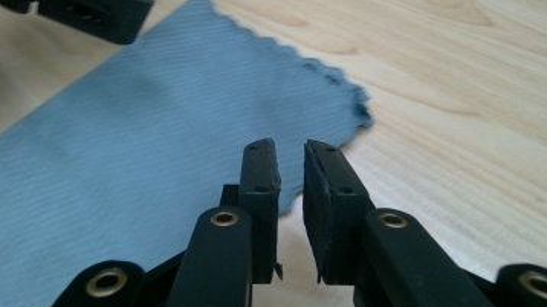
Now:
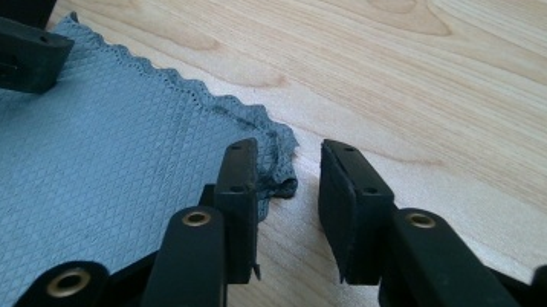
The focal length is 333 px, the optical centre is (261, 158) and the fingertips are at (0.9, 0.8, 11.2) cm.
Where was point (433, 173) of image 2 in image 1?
[470, 121]
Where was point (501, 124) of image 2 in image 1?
[529, 91]
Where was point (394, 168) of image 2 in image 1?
[440, 116]
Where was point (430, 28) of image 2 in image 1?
[474, 19]
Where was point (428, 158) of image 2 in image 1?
[467, 110]
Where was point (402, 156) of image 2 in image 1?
[447, 108]
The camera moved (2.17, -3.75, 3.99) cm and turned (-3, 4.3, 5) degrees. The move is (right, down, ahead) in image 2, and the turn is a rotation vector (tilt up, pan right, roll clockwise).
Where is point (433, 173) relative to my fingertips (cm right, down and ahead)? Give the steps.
Match in image 1: (470, 121)
Lens distortion: small
With the camera's turn undone = (470, 121) rotated by (3, -4.3, -5) degrees = (434, 89)
Disparity in y = 89 - 173 = -84 px
Pixels from centre = 89 - 158 = -69 px
Depth = (focal length * move down - pixels from centre * move ahead) / disparity = (333 * (-3.75) - (-69) * 3.99) / (-84) = (-1248.75 - (-275.31)) / (-84) = -973.44 / (-84) = 11.6 cm
Right of the camera = (x - centre x) * depth / focal length = (433 - 261) * 11.6 / 333 = 6.0 cm
Down from the camera = (y - centre y) * depth / focal length = (173 - 158) * 11.6 / 333 = 0.5 cm
From the fingertips = (right, down, depth) - fingertips = (6.0, 0.5, 11.6) - (0.9, 0.8, 11.2) = (5.1, -0.3, 0.4) cm
Between the fingers? no
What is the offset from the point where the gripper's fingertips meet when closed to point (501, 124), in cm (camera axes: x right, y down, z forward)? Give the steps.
Match in image 1: (529, 91)
Lens distortion: small
With the camera's turn undone = (529, 91) rotated by (3, -4.3, -5) degrees = (486, 56)
Disparity in y = 56 - 124 = -68 px
Pixels from centre = 56 - 158 = -102 px
Depth = (focal length * move down - pixels from centre * move ahead) / disparity = (333 * (-3.75) - (-102) * 3.99) / (-68) = (-1248.75 - (-406.98)) / (-68) = -841.77 / (-68) = 12.4 cm
Right of the camera ≈ 9.1 cm
Down from the camera ≈ -1.3 cm
From the fingertips = (right, down, depth) - fingertips = (9.1, -1.3, 12.4) - (0.9, 0.8, 11.2) = (8.2, -2.1, 1.2) cm
Between the fingers? no
